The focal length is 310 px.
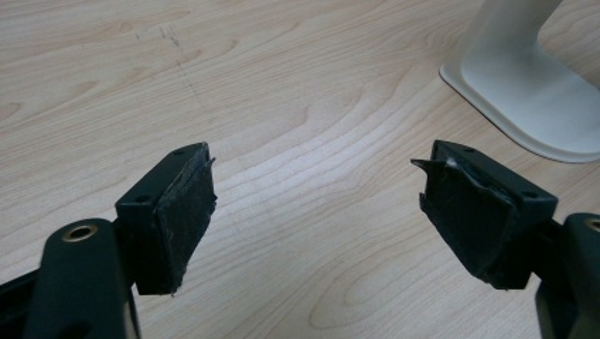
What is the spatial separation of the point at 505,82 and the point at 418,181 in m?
0.13

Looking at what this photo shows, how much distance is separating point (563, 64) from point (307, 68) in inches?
9.81

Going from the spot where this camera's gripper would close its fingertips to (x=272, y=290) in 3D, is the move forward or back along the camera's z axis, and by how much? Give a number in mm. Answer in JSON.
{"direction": "forward", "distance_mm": 57}

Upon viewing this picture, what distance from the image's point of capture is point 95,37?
0.26 meters

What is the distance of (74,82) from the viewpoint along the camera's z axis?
0.23m

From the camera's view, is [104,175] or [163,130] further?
[163,130]

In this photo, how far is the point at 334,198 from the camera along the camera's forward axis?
0.20 m

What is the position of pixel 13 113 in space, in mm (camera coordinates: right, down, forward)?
(-197, -39, 210)

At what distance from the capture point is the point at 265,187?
0.20m

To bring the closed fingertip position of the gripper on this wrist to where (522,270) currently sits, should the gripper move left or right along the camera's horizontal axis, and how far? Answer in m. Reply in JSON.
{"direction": "right", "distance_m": 0.051}

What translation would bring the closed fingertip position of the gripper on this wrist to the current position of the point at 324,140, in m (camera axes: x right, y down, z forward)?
(0.013, -0.016, 0.113)

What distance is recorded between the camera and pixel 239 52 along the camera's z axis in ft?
0.86

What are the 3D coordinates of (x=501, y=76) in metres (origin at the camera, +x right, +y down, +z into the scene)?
(0.169, -0.078, 0.256)

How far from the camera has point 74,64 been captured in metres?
0.24

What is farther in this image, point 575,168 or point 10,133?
point 575,168

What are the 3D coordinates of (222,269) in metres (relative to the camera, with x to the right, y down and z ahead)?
(-0.042, 0.055, 0.168)

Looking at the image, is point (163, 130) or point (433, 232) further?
point (163, 130)

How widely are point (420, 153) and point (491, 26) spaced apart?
116mm

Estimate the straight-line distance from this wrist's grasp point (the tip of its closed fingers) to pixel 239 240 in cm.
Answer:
9.2

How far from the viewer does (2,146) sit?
0.20 metres

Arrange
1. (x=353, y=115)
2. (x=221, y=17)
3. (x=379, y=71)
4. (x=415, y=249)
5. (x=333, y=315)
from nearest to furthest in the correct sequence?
(x=333, y=315) → (x=415, y=249) → (x=353, y=115) → (x=379, y=71) → (x=221, y=17)

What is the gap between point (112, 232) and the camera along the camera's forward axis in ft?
0.23

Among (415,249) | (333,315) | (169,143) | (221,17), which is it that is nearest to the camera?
(333,315)

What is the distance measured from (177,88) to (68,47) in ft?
0.34

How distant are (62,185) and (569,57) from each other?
1.445 ft

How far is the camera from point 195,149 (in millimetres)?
99

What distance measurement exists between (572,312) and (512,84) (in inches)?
9.74
